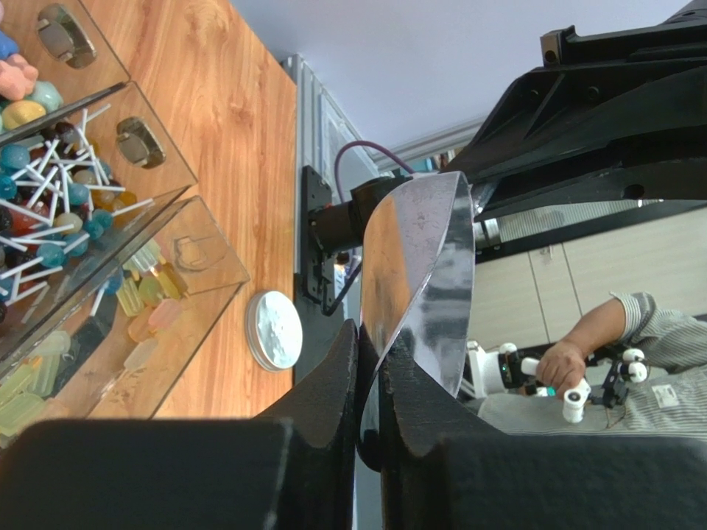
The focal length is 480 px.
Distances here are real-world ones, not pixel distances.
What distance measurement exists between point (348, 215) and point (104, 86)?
13.23 inches

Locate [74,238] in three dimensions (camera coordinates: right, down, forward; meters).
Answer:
(-0.175, -0.017, 0.305)

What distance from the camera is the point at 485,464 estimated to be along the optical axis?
31 mm

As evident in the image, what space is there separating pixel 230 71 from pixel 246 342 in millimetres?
327

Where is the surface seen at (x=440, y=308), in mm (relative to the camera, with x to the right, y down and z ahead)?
(28, 14, 156)

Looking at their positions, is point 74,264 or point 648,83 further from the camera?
point 74,264

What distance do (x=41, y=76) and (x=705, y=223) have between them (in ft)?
15.30

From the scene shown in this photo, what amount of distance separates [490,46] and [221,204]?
0.56m

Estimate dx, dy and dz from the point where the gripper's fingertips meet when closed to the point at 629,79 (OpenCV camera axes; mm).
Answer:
(113, -100, 51)

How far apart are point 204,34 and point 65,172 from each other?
0.991ft

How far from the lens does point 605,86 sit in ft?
0.68

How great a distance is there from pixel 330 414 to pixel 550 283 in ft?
14.55

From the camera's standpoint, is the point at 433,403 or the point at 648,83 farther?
the point at 648,83

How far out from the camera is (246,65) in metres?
0.61

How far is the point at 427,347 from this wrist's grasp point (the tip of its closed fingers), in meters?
0.02

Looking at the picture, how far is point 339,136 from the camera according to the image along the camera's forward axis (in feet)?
2.75

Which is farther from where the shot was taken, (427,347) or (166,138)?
(166,138)

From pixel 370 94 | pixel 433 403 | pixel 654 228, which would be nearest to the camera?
pixel 433 403

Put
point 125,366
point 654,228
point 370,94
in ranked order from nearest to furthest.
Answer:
point 125,366 < point 370,94 < point 654,228

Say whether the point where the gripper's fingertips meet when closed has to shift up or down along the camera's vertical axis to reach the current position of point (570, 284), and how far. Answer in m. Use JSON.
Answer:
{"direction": "down", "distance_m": 0.150}

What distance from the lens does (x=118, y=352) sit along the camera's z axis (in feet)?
1.11

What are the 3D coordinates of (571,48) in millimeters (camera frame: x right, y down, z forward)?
(106, -105, 227)

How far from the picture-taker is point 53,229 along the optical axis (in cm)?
28.8

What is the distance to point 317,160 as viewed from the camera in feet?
2.42

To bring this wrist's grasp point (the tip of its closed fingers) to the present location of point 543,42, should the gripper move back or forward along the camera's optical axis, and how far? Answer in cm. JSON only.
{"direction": "forward", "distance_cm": 8.5}

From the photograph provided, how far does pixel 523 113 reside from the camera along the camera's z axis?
9.01 inches

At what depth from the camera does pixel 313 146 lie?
2.413 feet
